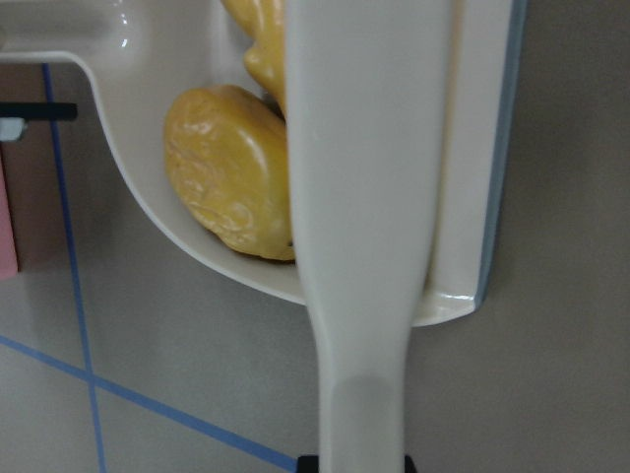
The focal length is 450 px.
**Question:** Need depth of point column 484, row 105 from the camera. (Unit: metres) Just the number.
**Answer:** 0.174

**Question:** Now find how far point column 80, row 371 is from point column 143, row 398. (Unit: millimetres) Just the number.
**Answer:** 91

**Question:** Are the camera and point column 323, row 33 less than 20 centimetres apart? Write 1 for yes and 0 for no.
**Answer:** 1

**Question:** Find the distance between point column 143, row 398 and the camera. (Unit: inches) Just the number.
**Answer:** 13.9

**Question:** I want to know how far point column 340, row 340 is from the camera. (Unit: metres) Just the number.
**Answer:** 0.124

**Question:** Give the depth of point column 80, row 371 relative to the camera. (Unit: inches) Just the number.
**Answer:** 15.9

